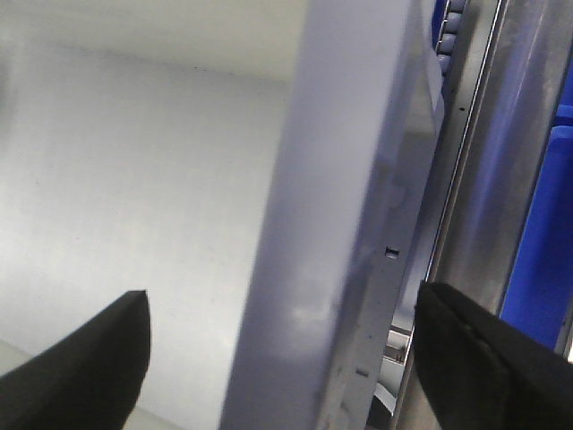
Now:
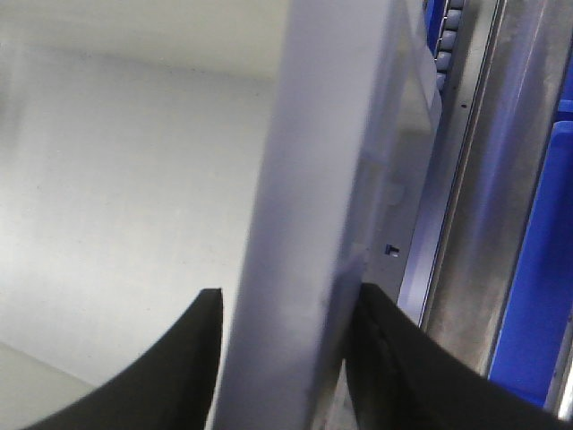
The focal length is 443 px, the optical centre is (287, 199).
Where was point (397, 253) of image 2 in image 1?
[395, 254]
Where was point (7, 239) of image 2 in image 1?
[6, 236]
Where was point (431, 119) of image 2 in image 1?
[435, 122]
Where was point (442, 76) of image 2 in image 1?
[442, 79]
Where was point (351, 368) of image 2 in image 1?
on the gripper
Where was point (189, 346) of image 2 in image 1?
on the gripper
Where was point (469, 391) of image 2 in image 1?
on the gripper
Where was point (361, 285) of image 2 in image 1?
on the gripper
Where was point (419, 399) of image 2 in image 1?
on the gripper
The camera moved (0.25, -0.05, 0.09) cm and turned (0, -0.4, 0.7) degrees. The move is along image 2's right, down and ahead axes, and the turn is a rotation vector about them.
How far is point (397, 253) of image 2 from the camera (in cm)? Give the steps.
In image 1: (395, 254)
Lens distortion: small
With the camera's turn undone = (395, 254) rotated by (0, 0.4, -0.7) degrees = (399, 253)
Parallax in x = 399 - 397 = 2 px, too small to triangulate
Estimated depth ≈ 27.7 cm
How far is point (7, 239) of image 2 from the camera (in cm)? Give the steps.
In image 1: (6, 236)
Lens distortion: small
With the camera's turn undone = (6, 236) rotated by (0, 0.4, -0.7) degrees = (11, 239)
Parallax in x = 11 - 7 = 4 px, too small to triangulate
Estimated depth ≈ 37.1 cm
